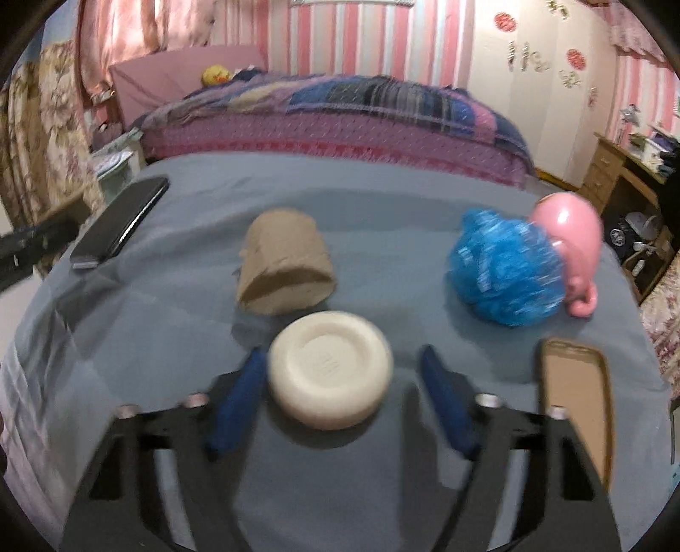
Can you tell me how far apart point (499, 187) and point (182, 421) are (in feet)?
1.21

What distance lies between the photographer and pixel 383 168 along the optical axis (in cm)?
28.3

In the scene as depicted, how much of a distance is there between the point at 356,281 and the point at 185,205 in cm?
19.6

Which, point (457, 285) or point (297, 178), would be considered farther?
point (297, 178)

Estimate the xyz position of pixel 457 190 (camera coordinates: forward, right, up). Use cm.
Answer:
(25.4, 12.7, 9.6)

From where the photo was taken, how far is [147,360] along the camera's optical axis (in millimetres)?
121

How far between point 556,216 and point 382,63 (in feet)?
9.56

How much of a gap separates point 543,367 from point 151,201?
382mm

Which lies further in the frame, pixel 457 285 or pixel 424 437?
pixel 457 285

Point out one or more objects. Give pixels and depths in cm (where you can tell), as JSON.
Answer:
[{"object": "crumpled blue plastic bag", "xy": [508, 270], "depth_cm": 13.0}, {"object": "pink mug", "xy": [572, 242]}, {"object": "tan phone case", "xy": [578, 398]}, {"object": "round white soap bar", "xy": [331, 373], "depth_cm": 10.6}]

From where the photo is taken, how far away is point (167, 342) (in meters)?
0.13

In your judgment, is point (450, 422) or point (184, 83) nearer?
point (450, 422)

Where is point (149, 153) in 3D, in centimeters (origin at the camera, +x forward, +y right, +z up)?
(115.2, -117.5, 77.1)

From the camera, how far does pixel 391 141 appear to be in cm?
90.1

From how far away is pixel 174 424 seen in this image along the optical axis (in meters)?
0.06

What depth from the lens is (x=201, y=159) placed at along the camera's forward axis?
0.31 metres

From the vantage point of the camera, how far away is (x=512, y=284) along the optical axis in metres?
0.13

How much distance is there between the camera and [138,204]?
8.58 inches
